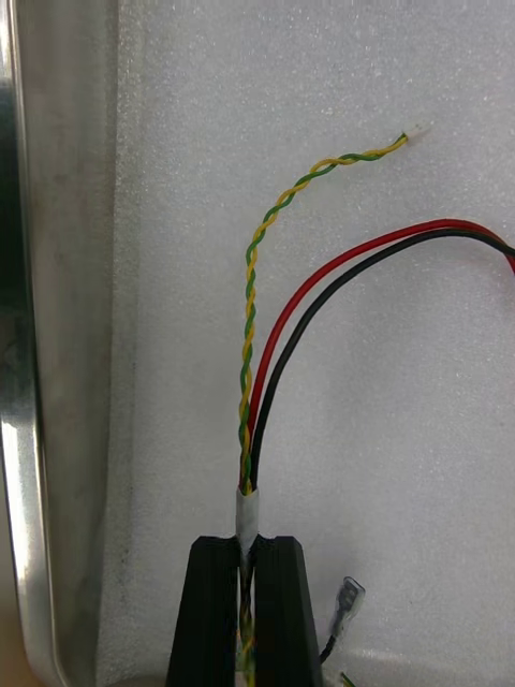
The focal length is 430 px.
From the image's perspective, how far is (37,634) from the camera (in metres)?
0.124

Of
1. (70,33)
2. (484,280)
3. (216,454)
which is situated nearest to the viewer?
(70,33)

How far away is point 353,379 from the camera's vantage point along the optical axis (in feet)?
0.391

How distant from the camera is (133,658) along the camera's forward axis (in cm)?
14.7

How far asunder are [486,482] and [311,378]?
6.2cm

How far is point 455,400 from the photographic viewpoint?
0.119m

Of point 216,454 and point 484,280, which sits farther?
point 216,454

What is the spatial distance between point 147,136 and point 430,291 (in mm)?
82

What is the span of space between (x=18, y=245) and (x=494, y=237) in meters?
0.111

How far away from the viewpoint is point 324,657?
147 mm

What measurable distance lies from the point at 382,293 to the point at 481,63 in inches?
2.19

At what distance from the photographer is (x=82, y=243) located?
104 millimetres

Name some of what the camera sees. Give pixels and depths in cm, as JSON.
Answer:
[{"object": "metal tray", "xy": [49, 322], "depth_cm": 9.9}]

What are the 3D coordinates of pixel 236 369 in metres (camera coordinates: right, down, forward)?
(-0.003, 0.008, 0.121)

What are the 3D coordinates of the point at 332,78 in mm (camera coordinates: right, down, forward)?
(19, -61, 98)

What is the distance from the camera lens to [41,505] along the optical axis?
0.361ft

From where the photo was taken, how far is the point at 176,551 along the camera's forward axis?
14.1 centimetres

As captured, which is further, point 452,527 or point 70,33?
point 452,527
